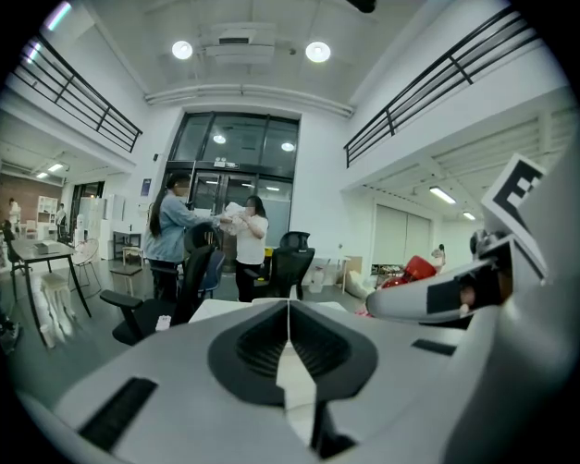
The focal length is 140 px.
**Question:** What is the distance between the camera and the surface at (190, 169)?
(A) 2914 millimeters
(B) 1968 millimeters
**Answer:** A

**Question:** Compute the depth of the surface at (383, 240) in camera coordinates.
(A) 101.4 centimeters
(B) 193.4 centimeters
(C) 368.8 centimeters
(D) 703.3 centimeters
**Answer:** C

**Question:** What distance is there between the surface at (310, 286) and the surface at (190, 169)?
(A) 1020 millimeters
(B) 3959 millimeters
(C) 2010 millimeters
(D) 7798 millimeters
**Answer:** B

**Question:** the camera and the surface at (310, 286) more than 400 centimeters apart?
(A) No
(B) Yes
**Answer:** A

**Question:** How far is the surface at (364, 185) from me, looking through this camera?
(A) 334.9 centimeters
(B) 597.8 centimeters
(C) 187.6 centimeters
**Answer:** A

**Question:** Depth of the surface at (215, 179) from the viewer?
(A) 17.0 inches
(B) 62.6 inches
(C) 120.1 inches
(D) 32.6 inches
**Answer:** C

